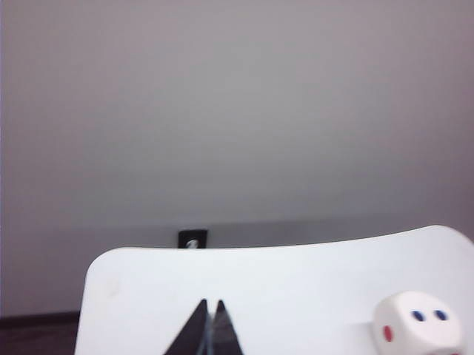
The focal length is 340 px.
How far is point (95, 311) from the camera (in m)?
0.454
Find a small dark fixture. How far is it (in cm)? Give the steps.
Position in the image: (193, 238)
Endpoints: (178, 238), (207, 238)
Size in pixels = 207 - 178 = 29 px
Physical size ≈ 8.8 cm
Depth = focal length · physical size / size in pixels = 340 · 8.8 / 29 = 103.2 cm
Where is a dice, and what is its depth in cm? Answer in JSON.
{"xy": [416, 328], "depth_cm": 40.4}
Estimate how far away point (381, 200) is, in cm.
109.2
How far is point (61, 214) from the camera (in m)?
0.873
